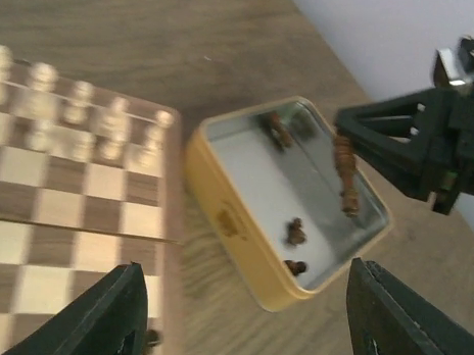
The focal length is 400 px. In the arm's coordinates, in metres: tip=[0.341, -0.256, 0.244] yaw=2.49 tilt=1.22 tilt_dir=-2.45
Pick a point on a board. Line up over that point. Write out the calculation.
Board: at (6, 181)
Where the gripper would land: below the image
Offset right in the image: about -0.075 m
Offset up in the image: about 0.129 m
Image right, in the arm's axes = (cos(yaw), sin(yaw)) = (cos(2.49), sin(2.49)) = (-0.795, 0.606)
Image up, in the arm's axes = (-sin(yaw), cos(yaw)) = (-0.606, -0.795)
Move = offset right * image right + offset up * image up = -0.075 * (-0.795, 0.606) + 0.129 * (-0.606, -0.795) = (-0.019, -0.148) m
Goal = tip + move = (0.341, -0.256) + (-0.019, -0.148) = (0.322, -0.404) m
Distance to move = sqrt((-0.019)^2 + (-0.148)^2) = 0.149 m
Lined up before moving (within 0.02 m)? 0.149 >= 0.02, so no
